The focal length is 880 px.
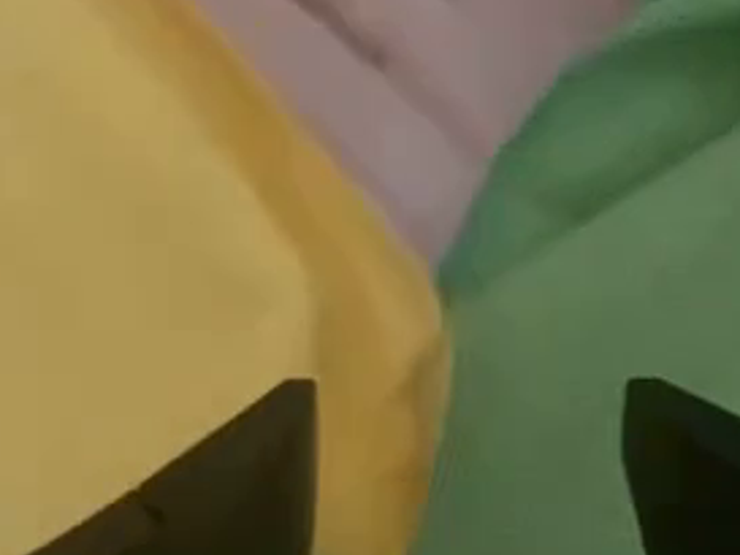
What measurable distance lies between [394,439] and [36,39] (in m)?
0.102

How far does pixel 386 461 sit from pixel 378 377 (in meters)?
0.013

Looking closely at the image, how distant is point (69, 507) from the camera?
0.507 ft

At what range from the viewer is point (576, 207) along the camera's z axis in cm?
15.3

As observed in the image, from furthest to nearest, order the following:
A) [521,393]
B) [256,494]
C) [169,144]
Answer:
[169,144] → [521,393] → [256,494]

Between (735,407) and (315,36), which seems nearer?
(735,407)

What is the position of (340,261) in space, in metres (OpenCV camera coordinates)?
(-0.005, -0.003, 0.152)

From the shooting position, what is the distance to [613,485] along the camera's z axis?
0.451 feet

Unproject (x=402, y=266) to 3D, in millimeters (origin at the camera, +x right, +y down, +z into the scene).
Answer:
(6, -2, 155)

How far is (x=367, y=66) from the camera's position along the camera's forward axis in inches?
6.61

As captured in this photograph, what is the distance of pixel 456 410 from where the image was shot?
141mm

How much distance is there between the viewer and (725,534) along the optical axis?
8.0 cm

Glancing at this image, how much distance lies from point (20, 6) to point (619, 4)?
11.6 cm

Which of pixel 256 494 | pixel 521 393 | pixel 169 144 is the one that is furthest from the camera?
pixel 169 144

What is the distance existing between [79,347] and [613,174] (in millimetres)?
99

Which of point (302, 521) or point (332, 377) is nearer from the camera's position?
point (302, 521)

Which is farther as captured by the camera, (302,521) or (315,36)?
(315,36)

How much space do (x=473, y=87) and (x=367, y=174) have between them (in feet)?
0.087

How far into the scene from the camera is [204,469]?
0.078m

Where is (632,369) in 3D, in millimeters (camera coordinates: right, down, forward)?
(43, 15, 143)

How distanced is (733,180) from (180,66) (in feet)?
0.335

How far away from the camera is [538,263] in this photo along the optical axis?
14.7 centimetres

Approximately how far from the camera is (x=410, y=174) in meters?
0.165
